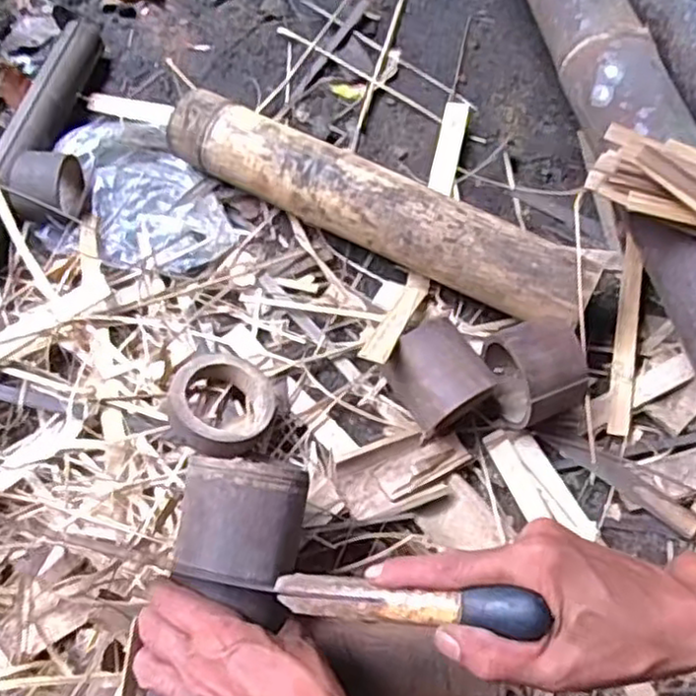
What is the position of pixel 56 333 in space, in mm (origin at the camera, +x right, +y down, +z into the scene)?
(-253, -12, 617)

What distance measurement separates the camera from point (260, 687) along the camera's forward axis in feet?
1.256

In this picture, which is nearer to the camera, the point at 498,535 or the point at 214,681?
the point at 214,681

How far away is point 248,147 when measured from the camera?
68.7 centimetres

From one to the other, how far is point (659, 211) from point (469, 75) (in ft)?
1.183

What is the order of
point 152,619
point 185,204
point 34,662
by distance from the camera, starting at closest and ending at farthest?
point 152,619
point 34,662
point 185,204

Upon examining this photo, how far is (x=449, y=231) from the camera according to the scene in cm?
63.8

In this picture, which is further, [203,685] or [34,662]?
[34,662]

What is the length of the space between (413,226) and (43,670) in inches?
18.45

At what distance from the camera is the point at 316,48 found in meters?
0.824

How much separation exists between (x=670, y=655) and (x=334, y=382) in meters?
0.386

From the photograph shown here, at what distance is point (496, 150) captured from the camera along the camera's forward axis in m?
0.776

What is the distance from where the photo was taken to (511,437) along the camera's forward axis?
2.037ft

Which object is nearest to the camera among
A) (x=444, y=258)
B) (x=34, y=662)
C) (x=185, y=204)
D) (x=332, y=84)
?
(x=34, y=662)

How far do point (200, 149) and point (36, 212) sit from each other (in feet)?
0.565

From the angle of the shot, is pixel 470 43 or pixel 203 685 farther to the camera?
pixel 470 43

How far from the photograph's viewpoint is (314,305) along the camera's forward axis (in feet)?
2.241

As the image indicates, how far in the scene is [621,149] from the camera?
1.889ft

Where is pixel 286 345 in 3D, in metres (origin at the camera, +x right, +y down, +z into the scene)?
(-0.058, -0.002, 0.670)

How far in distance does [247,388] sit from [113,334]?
144mm

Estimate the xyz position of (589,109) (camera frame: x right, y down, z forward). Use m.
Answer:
(0.226, -0.223, 0.666)

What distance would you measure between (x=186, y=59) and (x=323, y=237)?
29.6 cm

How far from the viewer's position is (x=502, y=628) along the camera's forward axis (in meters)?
0.335
